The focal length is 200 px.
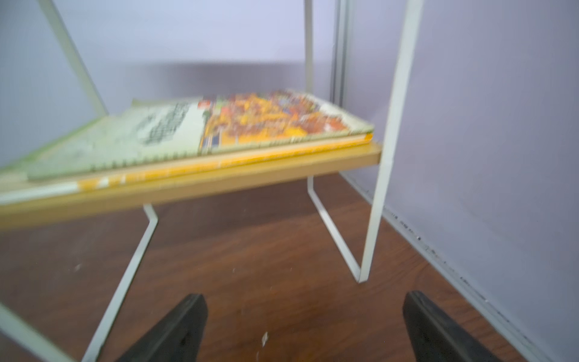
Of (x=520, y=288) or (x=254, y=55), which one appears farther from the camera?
(x=254, y=55)

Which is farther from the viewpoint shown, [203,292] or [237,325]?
[203,292]

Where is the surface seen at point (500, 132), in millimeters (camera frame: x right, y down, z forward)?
(239, -52, 233)

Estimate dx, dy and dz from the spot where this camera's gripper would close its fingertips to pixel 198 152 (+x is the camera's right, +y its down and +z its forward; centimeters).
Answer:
(-6.9, -6.9, 5.2)

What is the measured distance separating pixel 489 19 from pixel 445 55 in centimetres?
5.1

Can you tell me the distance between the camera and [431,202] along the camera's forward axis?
0.334 metres

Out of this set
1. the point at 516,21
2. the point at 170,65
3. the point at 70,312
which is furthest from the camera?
the point at 170,65

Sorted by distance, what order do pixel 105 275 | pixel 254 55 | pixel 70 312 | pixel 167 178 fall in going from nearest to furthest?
pixel 167 178, pixel 70 312, pixel 105 275, pixel 254 55

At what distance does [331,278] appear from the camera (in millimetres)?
272

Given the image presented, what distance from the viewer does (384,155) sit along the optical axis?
17.3cm

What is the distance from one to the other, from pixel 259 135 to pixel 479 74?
27.4 cm

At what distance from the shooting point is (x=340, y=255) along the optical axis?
0.303m

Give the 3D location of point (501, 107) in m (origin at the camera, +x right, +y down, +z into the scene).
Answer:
(0.236, -0.077, 0.229)

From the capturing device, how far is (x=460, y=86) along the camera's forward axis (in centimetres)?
26.3

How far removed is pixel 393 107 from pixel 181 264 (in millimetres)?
319

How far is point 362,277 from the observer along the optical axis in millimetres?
262

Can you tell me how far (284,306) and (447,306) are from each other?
0.193 meters

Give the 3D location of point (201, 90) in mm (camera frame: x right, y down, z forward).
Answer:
(-198, -181, 438)

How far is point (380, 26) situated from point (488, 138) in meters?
0.253

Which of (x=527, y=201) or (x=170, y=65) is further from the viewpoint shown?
(x=170, y=65)

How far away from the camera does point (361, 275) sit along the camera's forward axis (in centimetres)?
26.0

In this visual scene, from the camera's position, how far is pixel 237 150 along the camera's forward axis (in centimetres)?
15.5

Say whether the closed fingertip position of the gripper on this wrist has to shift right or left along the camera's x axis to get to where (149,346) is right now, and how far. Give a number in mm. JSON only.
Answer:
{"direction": "left", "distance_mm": 47}

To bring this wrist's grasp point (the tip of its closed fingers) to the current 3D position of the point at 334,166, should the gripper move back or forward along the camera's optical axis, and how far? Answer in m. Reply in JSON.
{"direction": "forward", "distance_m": 0.073}

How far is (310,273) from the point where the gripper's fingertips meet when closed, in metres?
0.197

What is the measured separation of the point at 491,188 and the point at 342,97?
352mm

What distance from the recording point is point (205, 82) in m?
0.434
